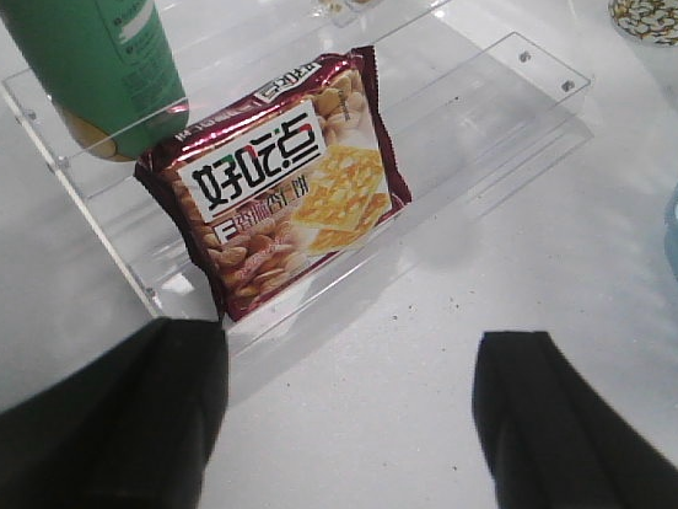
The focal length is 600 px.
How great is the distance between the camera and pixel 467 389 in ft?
1.176

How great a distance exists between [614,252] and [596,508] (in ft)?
1.190

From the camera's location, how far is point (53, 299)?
408 mm

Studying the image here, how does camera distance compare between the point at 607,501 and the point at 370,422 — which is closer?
the point at 607,501

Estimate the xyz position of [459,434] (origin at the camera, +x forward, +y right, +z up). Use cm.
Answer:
(34.4, 6.8, -10.1)

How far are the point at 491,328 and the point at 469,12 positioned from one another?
315 millimetres

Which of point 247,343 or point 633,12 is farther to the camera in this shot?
point 633,12

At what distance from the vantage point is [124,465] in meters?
0.081

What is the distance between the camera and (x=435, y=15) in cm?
54.3

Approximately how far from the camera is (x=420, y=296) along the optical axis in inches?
15.38

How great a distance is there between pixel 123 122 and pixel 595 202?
31.4 cm

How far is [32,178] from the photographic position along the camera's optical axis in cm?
46.5

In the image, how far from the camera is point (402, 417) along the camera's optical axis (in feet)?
1.153

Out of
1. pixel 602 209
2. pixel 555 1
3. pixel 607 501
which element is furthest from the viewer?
pixel 555 1

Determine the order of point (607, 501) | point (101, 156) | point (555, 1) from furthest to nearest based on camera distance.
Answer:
1. point (555, 1)
2. point (101, 156)
3. point (607, 501)

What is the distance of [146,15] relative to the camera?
283 mm

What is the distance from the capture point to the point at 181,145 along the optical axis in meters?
0.303

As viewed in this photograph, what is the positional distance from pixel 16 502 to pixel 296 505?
284 mm

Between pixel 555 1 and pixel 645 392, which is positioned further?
pixel 555 1

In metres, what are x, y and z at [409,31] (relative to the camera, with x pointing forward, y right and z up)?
(0.534, 0.064, 0.201)

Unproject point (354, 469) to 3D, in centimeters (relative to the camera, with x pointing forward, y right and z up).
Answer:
(33.8, 0.9, -11.8)

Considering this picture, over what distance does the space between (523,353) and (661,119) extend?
0.434 meters
